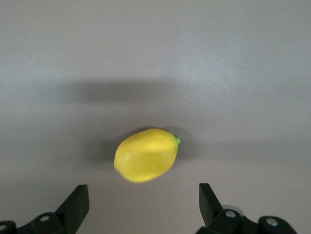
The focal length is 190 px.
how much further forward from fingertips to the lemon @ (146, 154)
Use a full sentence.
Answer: Looking down the gripper's axis, the fingertips are behind the lemon @ (146, 154) by 7.2 cm.
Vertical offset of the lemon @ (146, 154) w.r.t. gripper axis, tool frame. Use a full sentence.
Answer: For the arm to point straight at the lemon @ (146, 154), its up/down shift in the gripper's own frame is 0.5 cm up.
